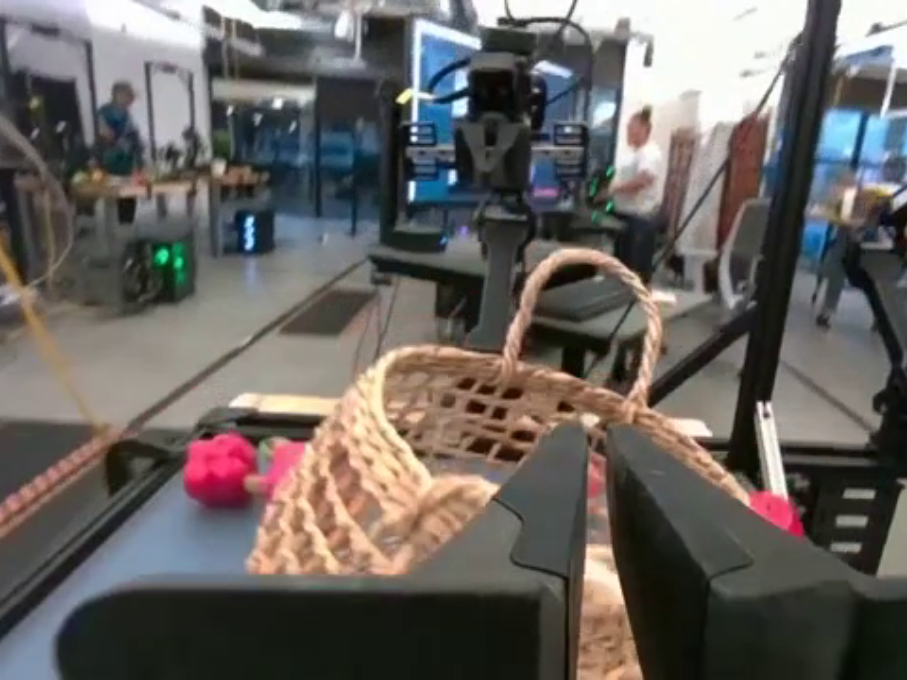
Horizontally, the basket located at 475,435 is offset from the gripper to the left.
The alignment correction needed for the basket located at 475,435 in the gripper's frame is 6.5 centimetres to the left and 20.5 centimetres down.
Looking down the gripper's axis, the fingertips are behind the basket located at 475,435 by 38.9 centimetres.
